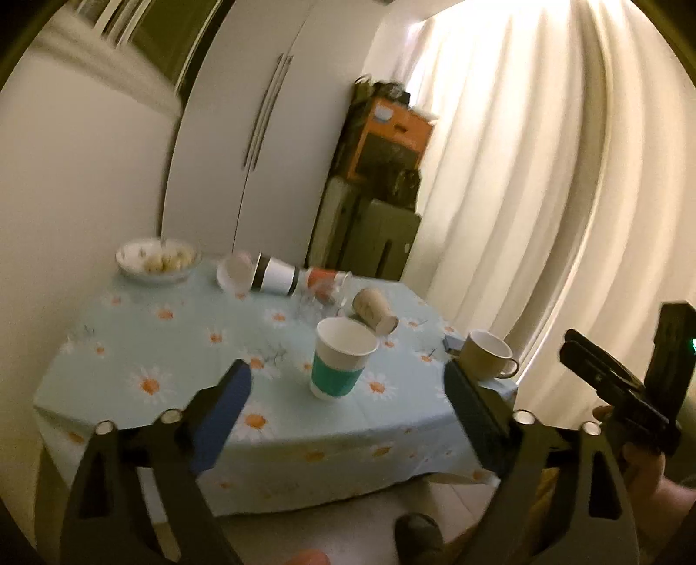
Depth of the daisy tablecloth at column 174, row 348 from the viewer? I'd estimate 30.5 centimeters.
Locate a mug with one point. column 485, row 359
I need to know: is the point at column 277, row 217 nearer the camera than the point at column 469, row 314 is? no
Is the point at column 260, row 134 nearer the camera than the point at column 250, row 262 is? no
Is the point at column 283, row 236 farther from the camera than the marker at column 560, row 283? I don't see the marker anywhere in the frame.
